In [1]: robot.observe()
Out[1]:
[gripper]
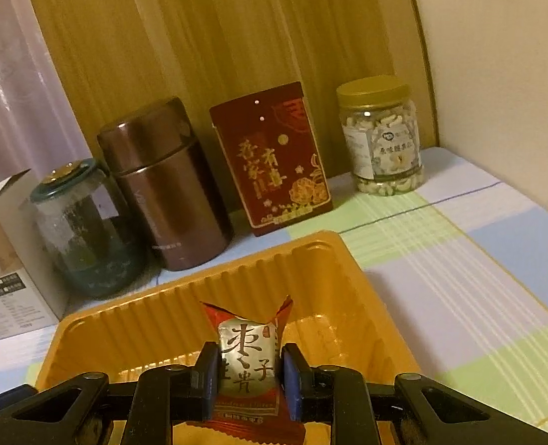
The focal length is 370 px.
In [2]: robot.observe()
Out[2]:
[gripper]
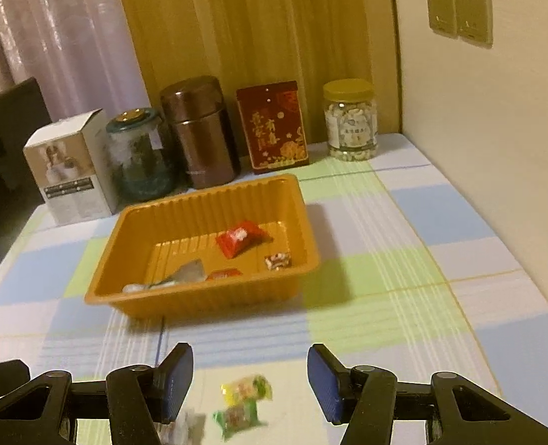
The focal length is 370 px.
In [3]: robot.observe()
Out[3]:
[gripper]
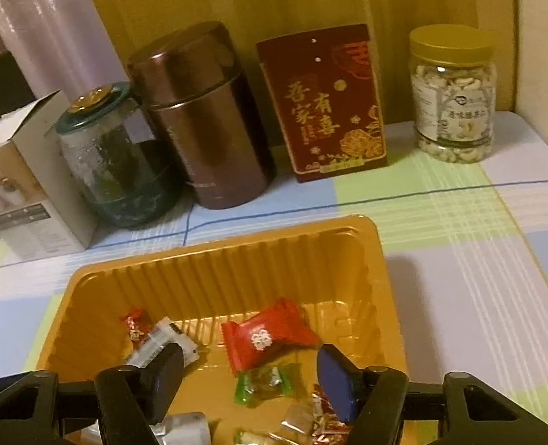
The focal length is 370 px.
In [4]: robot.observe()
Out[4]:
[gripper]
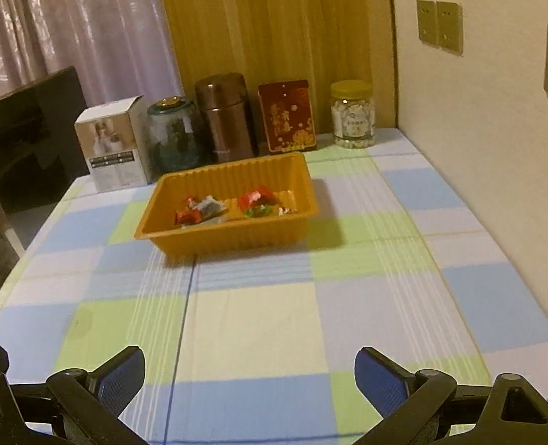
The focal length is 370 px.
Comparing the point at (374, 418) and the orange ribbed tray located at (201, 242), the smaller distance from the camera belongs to the point at (374, 418).
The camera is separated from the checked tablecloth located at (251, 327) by forty-four centimetres.
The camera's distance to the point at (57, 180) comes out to ninety-eight centimetres.
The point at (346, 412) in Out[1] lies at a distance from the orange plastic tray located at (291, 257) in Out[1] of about twenty-three centimetres.
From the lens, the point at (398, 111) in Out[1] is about forty-two centimetres away.
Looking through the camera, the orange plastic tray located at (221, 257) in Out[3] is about twenty-eight centimetres away.
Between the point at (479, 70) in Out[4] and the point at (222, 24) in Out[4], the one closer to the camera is the point at (479, 70) in Out[4].
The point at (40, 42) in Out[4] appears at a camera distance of one hundred thirty-six centimetres.
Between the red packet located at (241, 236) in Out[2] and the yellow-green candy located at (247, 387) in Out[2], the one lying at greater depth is the red packet.
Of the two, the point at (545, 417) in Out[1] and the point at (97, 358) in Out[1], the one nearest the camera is the point at (545, 417) in Out[1].
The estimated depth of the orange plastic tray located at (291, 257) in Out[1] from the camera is thirty centimetres.
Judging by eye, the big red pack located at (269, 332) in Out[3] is twenty-six centimetres from the camera.
